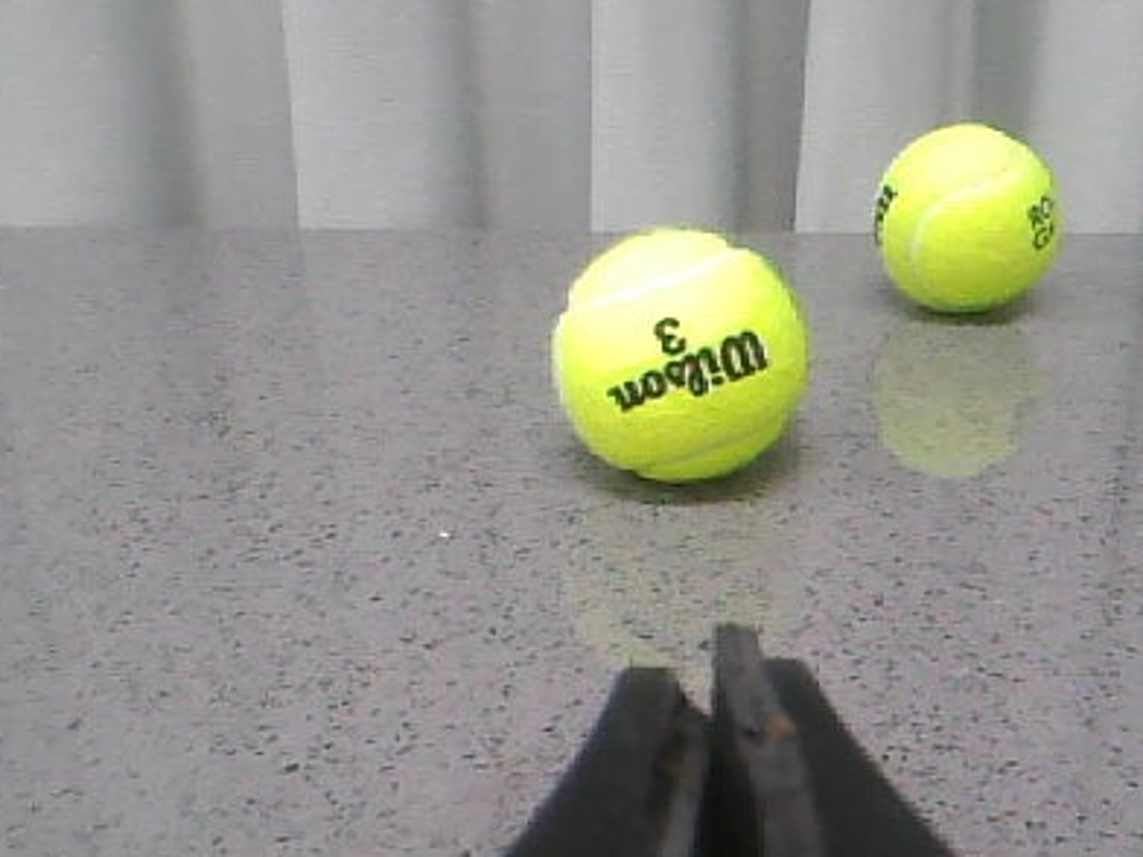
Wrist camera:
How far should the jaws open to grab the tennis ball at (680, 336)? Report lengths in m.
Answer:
About 0.068 m across.
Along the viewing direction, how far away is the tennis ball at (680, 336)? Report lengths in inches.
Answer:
Somewhere near 14.7 in.
